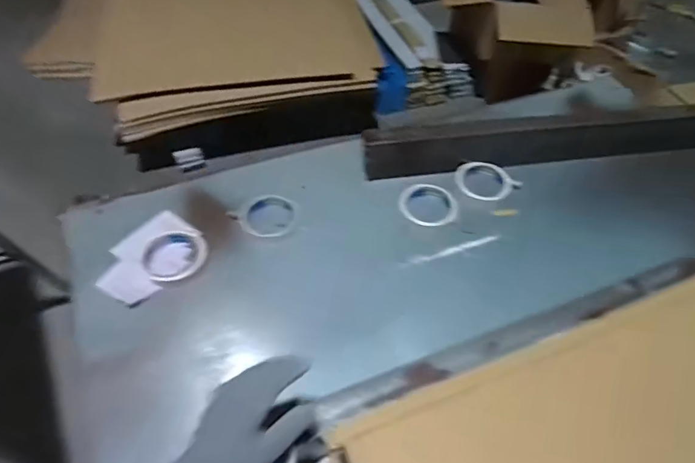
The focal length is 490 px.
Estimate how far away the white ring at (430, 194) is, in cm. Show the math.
Edges: (398, 205), (458, 205)
Real size ≈ 9.9 cm
Size in the image = 458 - 398 = 60 px
Distance from the camera = focal length * real size / size in the image = 490 * 9.9 / 60 = 80.8 cm
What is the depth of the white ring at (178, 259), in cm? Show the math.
Edges: (142, 256), (207, 256)
Real size ≈ 9.8 cm
Size in the image = 207 - 142 = 65 px
Distance from the camera = focal length * real size / size in the image = 490 * 9.8 / 65 = 73.9 cm
